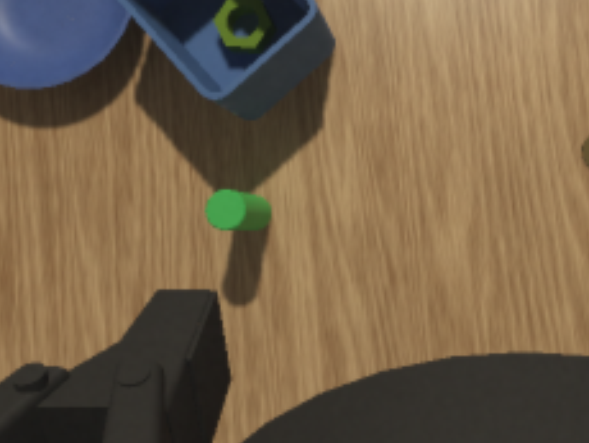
Say how far the nut at pixel (234, 14) is from the cylinder at pixel (236, 211). (Unit: millimeters)
Answer:
140 millimeters
What is the depth value of the cylinder at pixel (236, 211), in millimeters?
Answer:
419 millimeters
camera to the spot at (295, 75) distance pls
(Unit: millimeters)
Answer:
464 millimeters
What's the range from the camera to the nut at pixel (234, 14), in millimeters?
Answer:
478 millimeters
From this vantage point, how far off is the spot at (441, 101), in millimeters?
Answer:
465 millimeters
How far does the camera sit from the spot at (467, 244), in millimeters?
Answer:
461 millimeters
